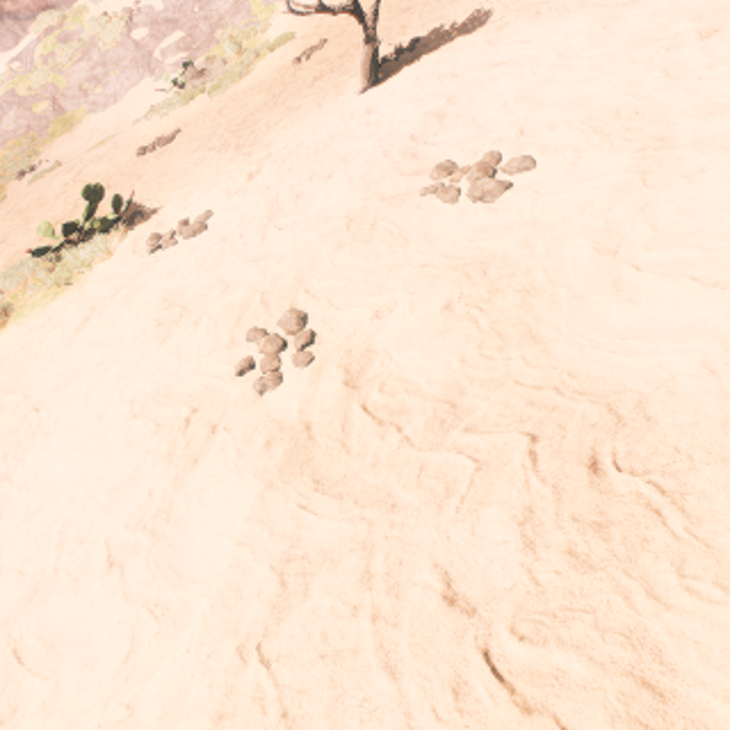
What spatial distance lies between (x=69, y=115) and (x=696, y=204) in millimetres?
15608

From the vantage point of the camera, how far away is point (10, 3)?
21081 mm

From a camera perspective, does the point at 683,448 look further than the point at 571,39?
No

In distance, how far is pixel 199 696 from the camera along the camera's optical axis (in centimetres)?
266

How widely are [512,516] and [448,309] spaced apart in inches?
57.5

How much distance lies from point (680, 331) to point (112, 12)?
17511 mm

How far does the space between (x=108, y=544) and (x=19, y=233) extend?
8.23 metres

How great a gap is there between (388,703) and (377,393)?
147cm

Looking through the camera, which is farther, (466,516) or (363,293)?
(363,293)

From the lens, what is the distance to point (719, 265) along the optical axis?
3.34m

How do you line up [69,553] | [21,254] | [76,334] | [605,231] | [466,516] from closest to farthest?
1. [466,516]
2. [69,553]
3. [605,231]
4. [76,334]
5. [21,254]

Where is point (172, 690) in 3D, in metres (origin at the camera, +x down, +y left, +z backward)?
(1.14, 0.71, -2.74)

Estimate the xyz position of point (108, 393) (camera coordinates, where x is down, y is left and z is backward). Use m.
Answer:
(0.18, 1.74, -4.79)

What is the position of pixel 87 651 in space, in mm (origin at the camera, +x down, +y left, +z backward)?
(1158, 1159, -3069)

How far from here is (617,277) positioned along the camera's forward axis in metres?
3.56

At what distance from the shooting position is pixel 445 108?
632 cm

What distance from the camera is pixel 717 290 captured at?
10.5 feet

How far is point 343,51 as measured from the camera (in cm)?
1018

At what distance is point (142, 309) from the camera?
575cm

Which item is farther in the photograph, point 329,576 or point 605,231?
point 605,231

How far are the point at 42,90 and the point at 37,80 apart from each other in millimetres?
399

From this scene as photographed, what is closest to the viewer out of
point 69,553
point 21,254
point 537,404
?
point 537,404

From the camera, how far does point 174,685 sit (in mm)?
2750
